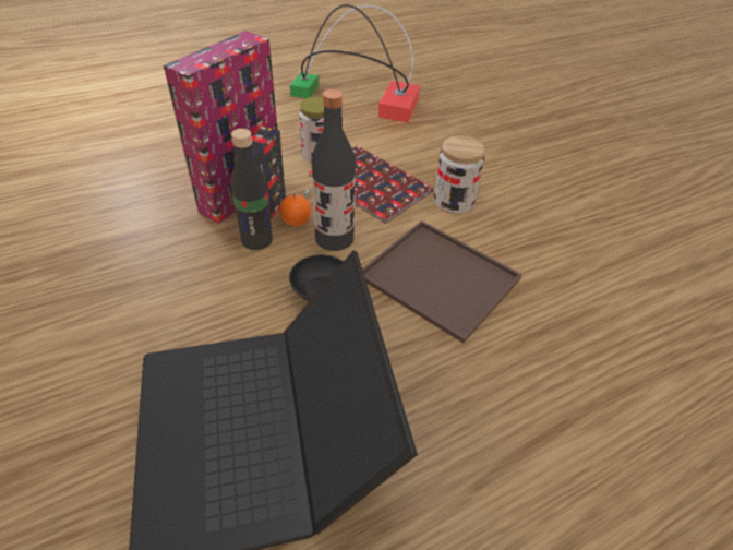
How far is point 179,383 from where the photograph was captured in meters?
0.82

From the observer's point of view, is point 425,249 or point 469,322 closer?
point 469,322

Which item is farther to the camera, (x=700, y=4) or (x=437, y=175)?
(x=700, y=4)

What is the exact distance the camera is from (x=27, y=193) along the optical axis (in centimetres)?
114.3

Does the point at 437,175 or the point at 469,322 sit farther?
the point at 437,175

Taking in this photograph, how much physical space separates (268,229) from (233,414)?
0.37 metres

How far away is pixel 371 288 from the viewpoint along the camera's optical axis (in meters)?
0.99

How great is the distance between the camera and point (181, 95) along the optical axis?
91.9cm

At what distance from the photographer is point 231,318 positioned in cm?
93.1

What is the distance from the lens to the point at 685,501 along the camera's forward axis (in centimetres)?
72.8

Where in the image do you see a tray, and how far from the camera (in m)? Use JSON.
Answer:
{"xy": [441, 279], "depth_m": 1.004}

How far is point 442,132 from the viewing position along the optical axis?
136.8 cm

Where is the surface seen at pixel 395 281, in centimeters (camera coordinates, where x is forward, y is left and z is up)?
(99.8, -5.3, -1.1)

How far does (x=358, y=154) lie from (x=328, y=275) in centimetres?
39.0

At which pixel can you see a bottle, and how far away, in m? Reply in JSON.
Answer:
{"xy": [334, 179], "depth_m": 0.935}

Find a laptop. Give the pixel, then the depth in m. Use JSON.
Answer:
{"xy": [268, 429], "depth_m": 0.775}

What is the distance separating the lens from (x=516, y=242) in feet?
3.57

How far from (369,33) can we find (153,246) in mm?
1105

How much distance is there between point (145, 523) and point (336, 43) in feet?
4.79

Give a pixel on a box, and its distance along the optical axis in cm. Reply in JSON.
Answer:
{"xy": [219, 107], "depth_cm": 96.4}

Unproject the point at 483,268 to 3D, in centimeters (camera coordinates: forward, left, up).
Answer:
(102.7, -22.1, 1.2)
